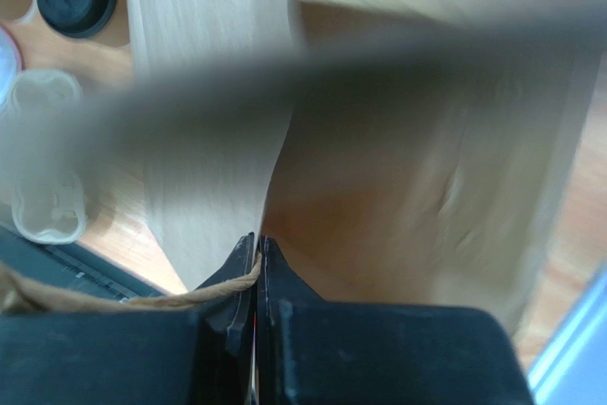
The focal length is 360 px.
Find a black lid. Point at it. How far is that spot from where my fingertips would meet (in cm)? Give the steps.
Where the fingertips would meet: at (254, 243), depth ≈ 14.9 cm
Black lid: at (64, 16), depth ≈ 36.4 cm
Forward = object depth - fingertip depth = 36.4 - 14.9 = 21.5 cm
Right of the fingertips ≈ -19.3 cm
Down from the fingertips ≈ -20.5 cm
Straight-line distance = sqrt(forward^2 + right^2 + down^2) = sqrt(21.5^2 + (-19.3)^2 + (-20.5)^2) = 35.4 cm
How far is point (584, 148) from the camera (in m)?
0.392
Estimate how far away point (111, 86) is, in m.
0.475
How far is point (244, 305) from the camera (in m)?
0.081
